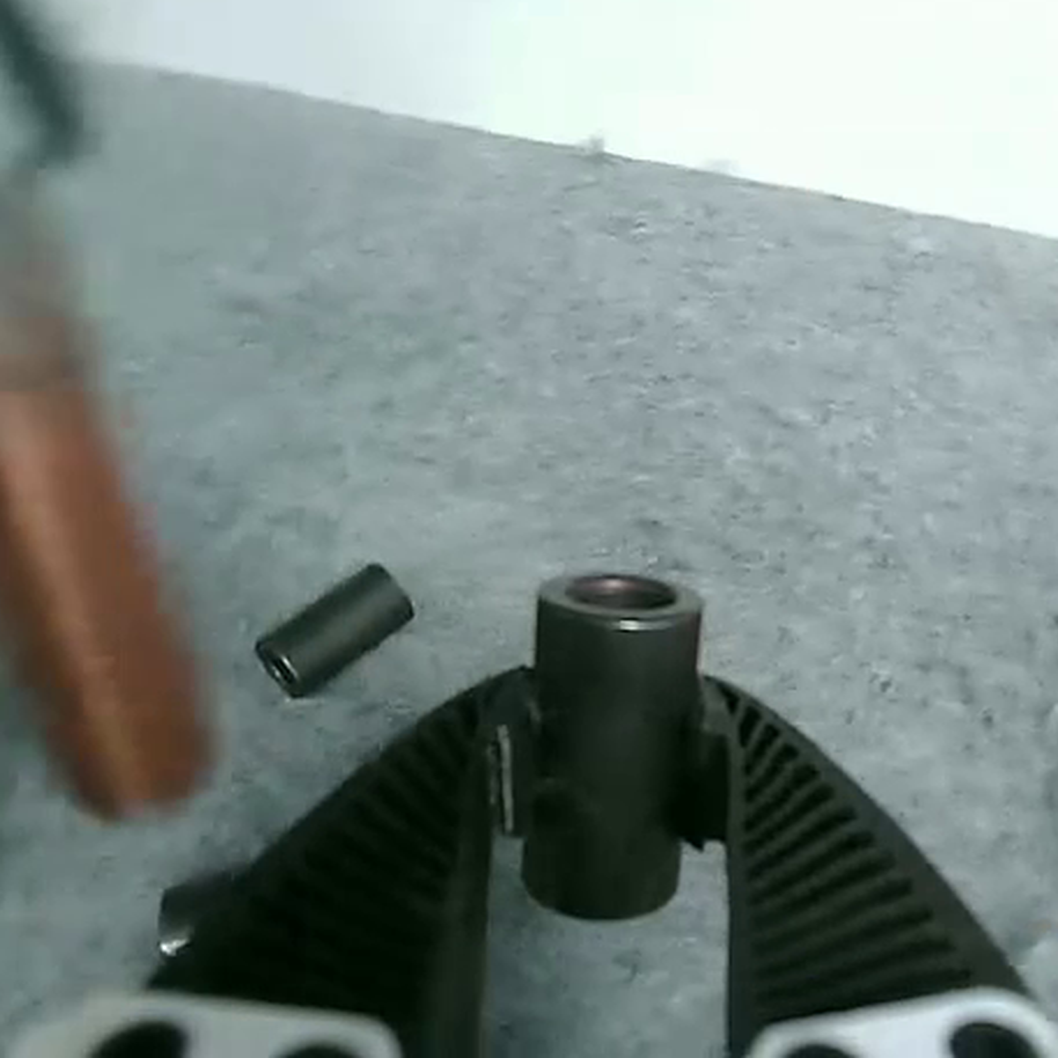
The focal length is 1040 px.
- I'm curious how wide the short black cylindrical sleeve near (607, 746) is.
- 1.9 centimeters
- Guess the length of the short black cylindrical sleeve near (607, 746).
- 4.0 centimeters
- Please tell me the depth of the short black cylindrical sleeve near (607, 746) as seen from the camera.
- 11.4 centimeters
